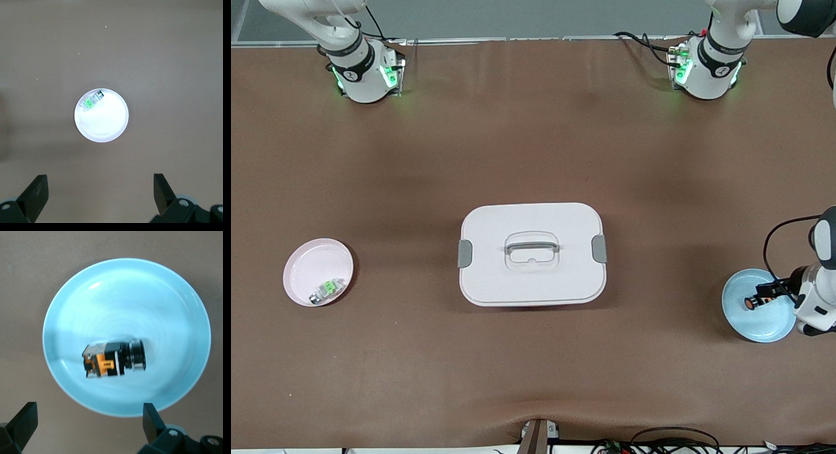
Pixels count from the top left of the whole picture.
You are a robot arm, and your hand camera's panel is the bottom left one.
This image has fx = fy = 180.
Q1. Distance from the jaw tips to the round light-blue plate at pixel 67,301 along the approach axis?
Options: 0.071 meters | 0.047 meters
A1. 0.047 meters

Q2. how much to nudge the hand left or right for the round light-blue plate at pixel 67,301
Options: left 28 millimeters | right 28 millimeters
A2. left 28 millimeters

